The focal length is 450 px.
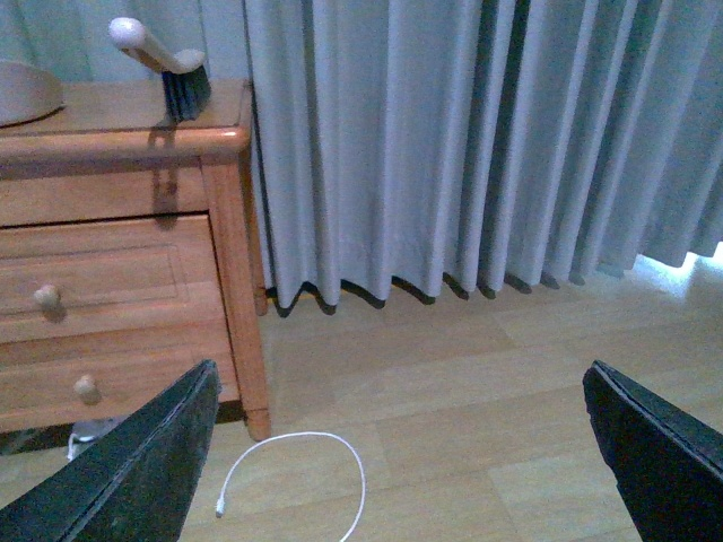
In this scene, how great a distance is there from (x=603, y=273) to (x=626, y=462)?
1.321 metres

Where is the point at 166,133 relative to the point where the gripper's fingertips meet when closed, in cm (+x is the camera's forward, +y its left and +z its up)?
(36.2, 20.9, 17.0)

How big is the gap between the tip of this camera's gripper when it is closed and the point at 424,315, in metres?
0.996

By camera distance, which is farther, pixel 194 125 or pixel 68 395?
pixel 68 395

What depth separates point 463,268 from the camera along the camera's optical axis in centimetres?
104.6

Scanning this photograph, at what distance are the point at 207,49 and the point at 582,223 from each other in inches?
34.92

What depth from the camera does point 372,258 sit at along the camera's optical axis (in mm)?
982

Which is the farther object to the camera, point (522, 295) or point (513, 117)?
point (522, 295)

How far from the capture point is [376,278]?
3.285 ft

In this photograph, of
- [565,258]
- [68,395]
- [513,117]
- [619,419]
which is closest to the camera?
[619,419]

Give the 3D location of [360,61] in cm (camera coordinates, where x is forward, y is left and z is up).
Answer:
(81.2, 0.1, 39.0)

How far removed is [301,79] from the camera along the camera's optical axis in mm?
797

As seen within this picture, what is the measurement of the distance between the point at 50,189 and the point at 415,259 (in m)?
0.722

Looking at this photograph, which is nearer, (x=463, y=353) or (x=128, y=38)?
(x=128, y=38)

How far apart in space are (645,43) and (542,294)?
1.936ft

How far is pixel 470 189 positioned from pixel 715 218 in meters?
0.665

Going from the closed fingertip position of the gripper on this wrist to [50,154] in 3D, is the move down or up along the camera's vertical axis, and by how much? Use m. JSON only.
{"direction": "up", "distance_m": 0.146}

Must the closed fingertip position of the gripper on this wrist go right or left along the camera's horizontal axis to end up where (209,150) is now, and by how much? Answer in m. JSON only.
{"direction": "left", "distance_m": 0.169}

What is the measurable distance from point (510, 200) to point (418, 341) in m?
0.361

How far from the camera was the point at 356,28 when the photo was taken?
784 mm

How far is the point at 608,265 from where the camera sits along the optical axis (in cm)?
117.3

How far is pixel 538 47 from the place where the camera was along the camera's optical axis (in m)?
0.802

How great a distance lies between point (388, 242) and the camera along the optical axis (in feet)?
3.061

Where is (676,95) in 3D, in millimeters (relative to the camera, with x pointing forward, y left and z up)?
(870, -615, 354)

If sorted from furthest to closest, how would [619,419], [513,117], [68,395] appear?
1. [513,117]
2. [68,395]
3. [619,419]

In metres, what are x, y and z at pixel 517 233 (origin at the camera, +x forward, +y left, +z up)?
(1.047, -0.365, 0.101)

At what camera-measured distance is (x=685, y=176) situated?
3.394ft
